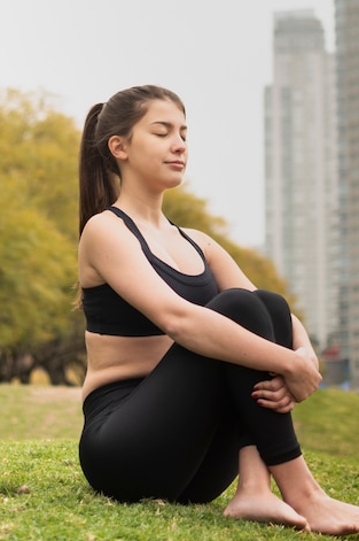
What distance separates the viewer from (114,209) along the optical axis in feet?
12.6

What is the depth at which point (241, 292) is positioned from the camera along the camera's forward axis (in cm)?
344

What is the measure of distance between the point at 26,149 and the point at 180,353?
79.1 feet

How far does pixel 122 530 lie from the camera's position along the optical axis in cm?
310

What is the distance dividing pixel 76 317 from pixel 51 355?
3.68 m

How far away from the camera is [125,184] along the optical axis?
12.9 feet

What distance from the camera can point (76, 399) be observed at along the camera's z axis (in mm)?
15427

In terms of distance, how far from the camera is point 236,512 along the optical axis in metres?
3.47

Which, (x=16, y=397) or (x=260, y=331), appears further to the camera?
(x=16, y=397)

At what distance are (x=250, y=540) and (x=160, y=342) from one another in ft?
2.74

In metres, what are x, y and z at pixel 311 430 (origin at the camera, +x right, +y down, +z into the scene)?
(1.88, 2.27, 13.60)

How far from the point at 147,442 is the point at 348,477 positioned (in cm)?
308

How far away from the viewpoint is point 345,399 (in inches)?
672

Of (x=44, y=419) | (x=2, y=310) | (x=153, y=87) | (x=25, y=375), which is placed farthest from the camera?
(x=25, y=375)

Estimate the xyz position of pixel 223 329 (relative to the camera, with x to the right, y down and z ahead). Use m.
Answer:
(0.15, 0.20, 3.27)

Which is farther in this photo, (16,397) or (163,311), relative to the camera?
(16,397)

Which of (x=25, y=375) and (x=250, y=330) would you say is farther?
(x=25, y=375)

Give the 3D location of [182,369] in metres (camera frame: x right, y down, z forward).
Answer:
(0.01, 0.35, 3.38)

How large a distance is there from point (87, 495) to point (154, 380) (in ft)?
1.88

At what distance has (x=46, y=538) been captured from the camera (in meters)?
2.98

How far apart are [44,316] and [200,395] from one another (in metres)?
20.8

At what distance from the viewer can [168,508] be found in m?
3.50

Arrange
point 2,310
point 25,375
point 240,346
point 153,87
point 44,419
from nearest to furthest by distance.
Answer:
point 240,346
point 153,87
point 44,419
point 2,310
point 25,375
